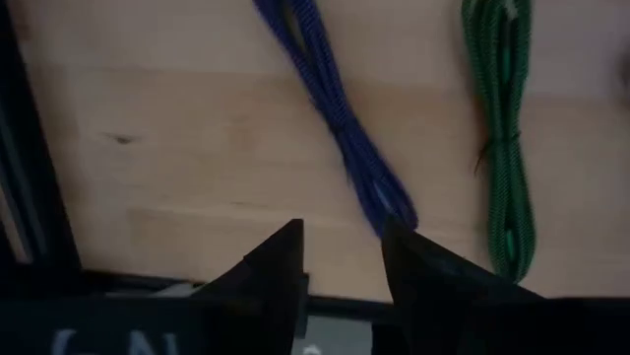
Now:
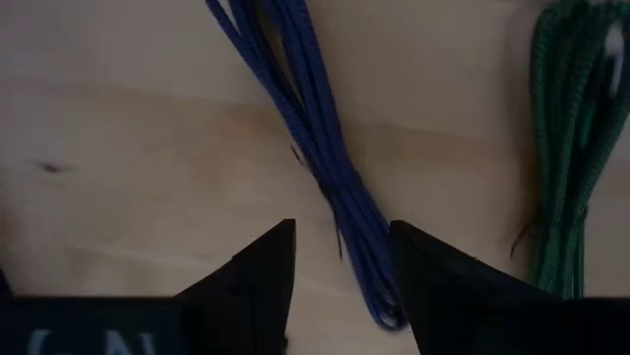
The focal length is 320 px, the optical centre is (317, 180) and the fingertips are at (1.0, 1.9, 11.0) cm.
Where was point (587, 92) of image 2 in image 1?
[501, 39]
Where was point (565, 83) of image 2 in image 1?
[485, 34]
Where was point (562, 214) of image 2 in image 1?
[502, 134]
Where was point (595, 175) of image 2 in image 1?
[517, 99]
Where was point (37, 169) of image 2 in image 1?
[110, 141]
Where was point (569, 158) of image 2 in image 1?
[497, 86]
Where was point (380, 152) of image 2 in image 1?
[370, 102]
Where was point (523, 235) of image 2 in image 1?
[480, 160]
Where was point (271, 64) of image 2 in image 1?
[290, 39]
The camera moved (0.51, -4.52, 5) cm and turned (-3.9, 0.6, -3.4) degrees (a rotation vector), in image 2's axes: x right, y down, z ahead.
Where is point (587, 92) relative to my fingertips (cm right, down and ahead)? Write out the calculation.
Match in image 1: (501, 39)
Lens distortion: small
Corrected for the turn = (501, 39) rotated by (3.9, -0.6, 3.4) degrees = (511, 25)
Disparity in x = 511 − 587 = -76 px
Pixels from centre = 511 − 317 = 194 px
Depth = (focal length × move right − pixels from centre × move ahead) / disparity = (320 × 0.51 − 194 × 5) / (-76) = (163.2 − 970) / (-76) = -806.8 / (-76) = 10.6 cm
Right of the camera ≈ 9.1 cm
Down from the camera ≈ -3.0 cm
From the fingertips = (right, down, depth) − fingertips = (9.1, -3.0, 10.6) − (1.0, 1.9, 11.0) = (8.1, -4.9, -0.4) cm
Between the fingers? no
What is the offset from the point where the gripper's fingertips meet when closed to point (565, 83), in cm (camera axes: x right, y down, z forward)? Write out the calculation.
Match in image 1: (485, 34)
Lens distortion: small
Corrected for the turn = (485, 34) rotated by (3.9, -0.6, 3.4) degrees = (495, 18)
Disparity in x = 495 − 565 = -70 px
Pixels from centre = 495 − 317 = 178 px
Depth = (focal length × move right − pixels from centre × move ahead) / disparity = (320 × 0.51 − 178 × 5) / (-70) = (163.2 − 890) / (-70) = -726.8 / (-70) = 10.4 cm
Right of the camera = (x − centre x) × depth / focal length = (565 − 317) × 10.4 / 320 = 8.1 cm
Down from the camera = (y − centre y) × depth / focal length = (83 − 180) × 10.4 / 320 = -3.2 cm
From the fingertips = (right, down, depth) − fingertips = (8.1, -3.2, 10.4) − (1.0, 1.9, 11.0) = (7.1, -5.1, -0.6) cm
Between the fingers? no
